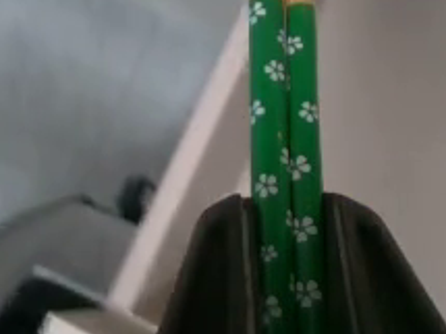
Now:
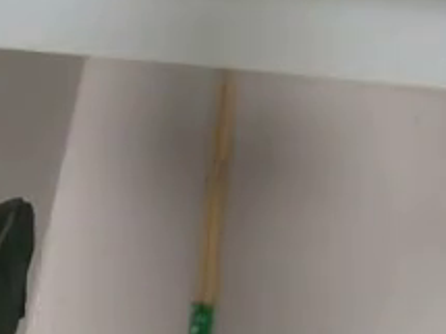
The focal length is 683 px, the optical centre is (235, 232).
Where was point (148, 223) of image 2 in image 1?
[382, 45]
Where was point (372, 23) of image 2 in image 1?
out of view
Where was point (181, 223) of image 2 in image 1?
[406, 51]
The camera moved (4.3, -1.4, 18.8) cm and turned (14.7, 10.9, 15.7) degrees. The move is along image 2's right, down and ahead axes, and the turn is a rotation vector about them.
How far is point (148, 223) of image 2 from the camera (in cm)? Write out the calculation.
Same point in image 1: (382, 45)
Lens distortion: small
With the camera's turn undone = (382, 45) rotated by (-14.7, -10.9, -15.7) degrees = (218, 211)
Parallax in x = 218 - 148 = 70 px
Pixels from centre = 218 - 235 = -17 px
Depth = (focal length * move right - pixels from centre * move ahead) / parallax = (683 * 4.3 - (-17) * 18.8) / 70 = (2936.9 - (-319.6)) / 70 = 3256.5 / 70 = 46.5 cm
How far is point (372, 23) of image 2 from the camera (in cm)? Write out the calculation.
Same point in image 1: out of view, so can't triangulate
Depth by eye ≈ 27.1 cm
